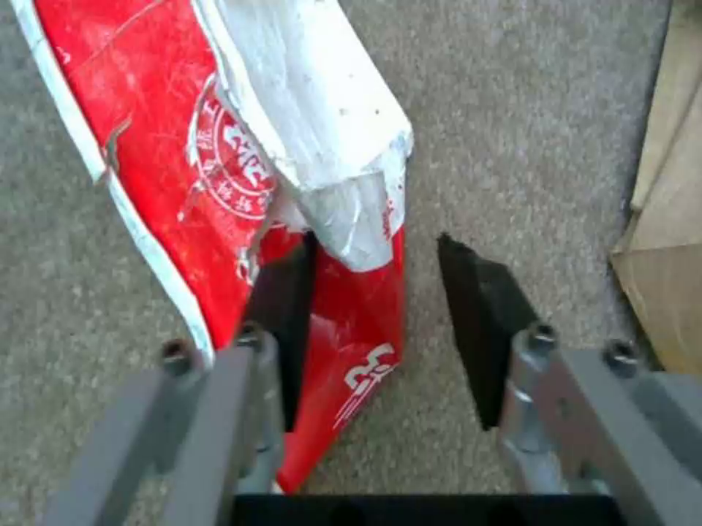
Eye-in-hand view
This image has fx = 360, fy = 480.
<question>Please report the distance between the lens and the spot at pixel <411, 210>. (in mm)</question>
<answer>137 millimetres</answer>
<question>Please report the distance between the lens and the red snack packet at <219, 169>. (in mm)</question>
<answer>119 millimetres</answer>
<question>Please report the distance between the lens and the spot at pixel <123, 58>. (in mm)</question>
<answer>123 millimetres</answer>
